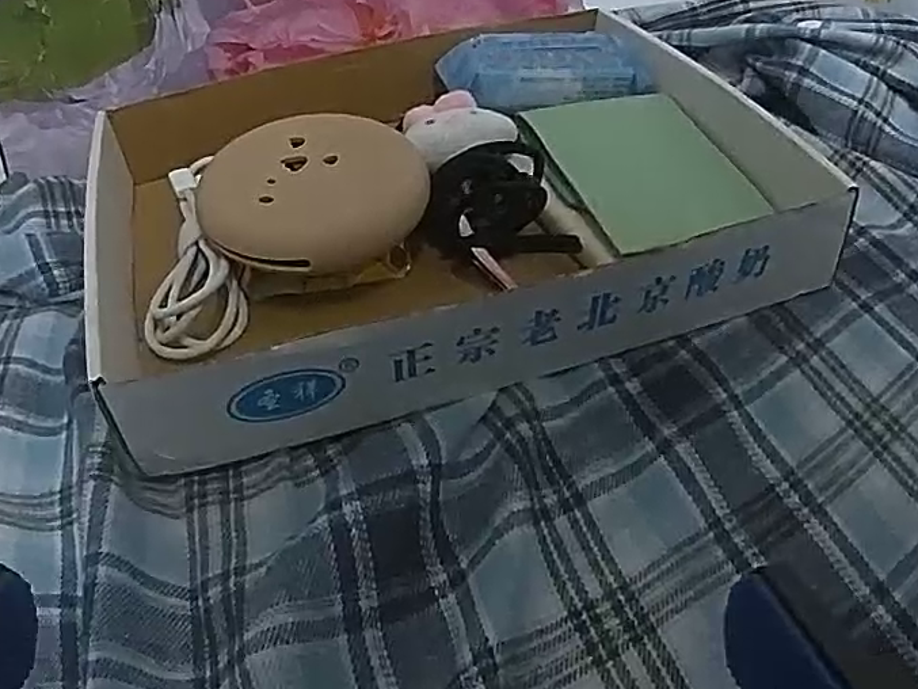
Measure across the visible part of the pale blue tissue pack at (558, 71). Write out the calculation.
True size ~ 8.8 cm
Edge pixels: (435, 77), (643, 68)
Apparent size = sqrt((643 - 435)**2 + (77 - 68)**2) = 208 px
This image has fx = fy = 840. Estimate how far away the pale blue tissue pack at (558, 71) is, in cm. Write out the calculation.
Depth = focal length * true size / apparent size = 840 * 8.8 / 208 = 35.5 cm
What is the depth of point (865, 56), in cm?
32.6
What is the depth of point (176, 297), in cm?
27.0
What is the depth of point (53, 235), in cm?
31.1
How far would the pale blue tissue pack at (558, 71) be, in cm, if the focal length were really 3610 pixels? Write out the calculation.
Depth = focal length * true size / apparent size = 3610 * 8.8 / 208 = 152.7 cm
